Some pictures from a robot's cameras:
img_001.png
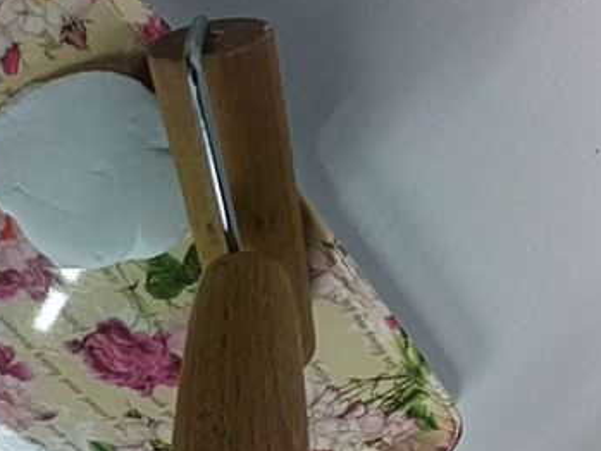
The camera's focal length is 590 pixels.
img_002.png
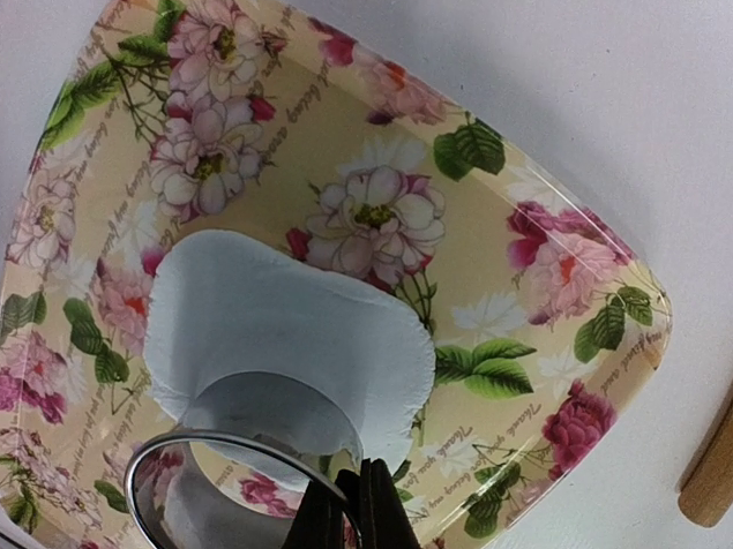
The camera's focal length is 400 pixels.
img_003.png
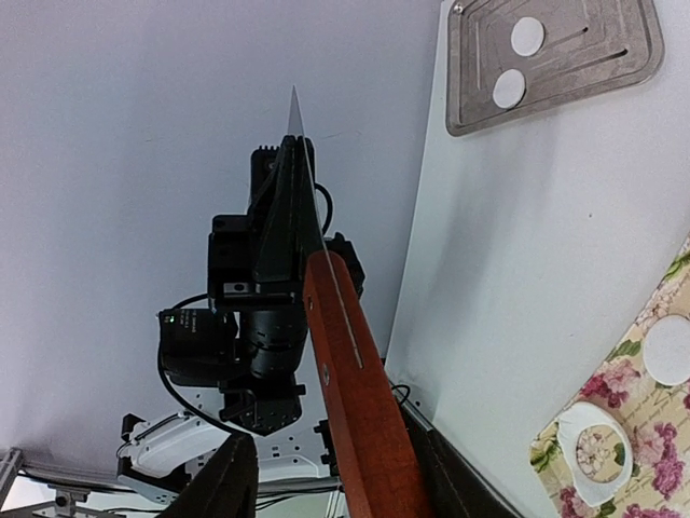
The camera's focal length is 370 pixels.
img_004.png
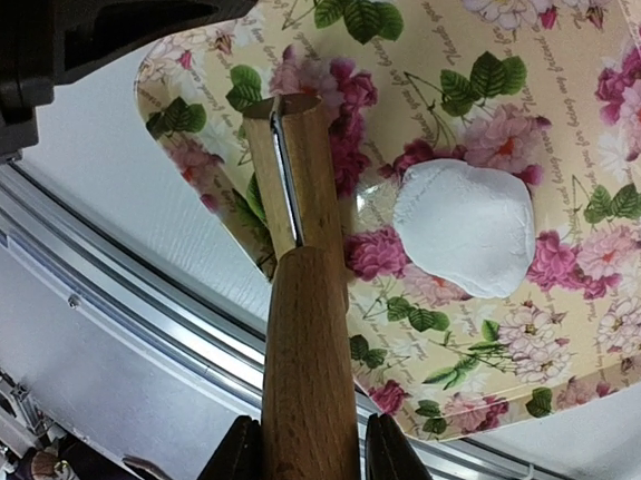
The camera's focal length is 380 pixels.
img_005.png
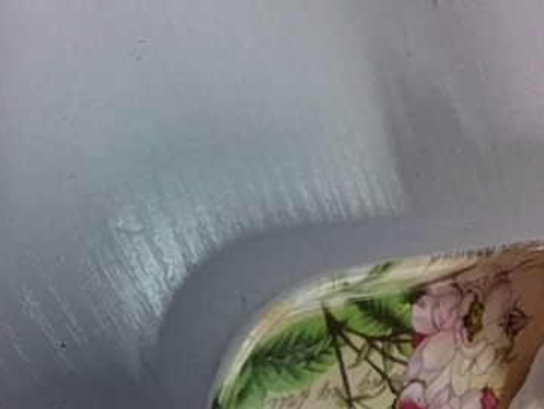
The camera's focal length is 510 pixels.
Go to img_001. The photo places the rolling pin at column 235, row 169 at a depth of 14 cm.
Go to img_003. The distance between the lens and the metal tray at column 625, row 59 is 25 cm.
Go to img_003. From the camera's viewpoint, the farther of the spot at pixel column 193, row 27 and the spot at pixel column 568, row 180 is the spot at pixel column 193, row 27.
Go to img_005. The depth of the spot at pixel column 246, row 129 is 9 cm.
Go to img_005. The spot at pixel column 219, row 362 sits 9 cm from the camera.
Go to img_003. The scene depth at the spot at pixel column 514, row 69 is 39 cm.
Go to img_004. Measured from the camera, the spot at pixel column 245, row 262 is 21 cm away.
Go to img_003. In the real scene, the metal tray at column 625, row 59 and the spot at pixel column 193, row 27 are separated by 57 cm, point to point.
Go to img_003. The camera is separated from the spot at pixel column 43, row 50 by 39 cm.
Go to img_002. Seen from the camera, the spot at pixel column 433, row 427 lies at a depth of 13 cm.
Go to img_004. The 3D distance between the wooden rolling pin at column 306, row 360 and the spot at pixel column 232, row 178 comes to 12 cm.
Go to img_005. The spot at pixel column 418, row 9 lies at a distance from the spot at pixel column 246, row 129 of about 5 cm.
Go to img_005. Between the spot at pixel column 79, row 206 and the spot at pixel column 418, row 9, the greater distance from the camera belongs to the spot at pixel column 418, row 9.
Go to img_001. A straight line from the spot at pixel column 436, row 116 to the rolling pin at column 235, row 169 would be 8 cm long.
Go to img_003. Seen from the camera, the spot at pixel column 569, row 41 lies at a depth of 31 cm.
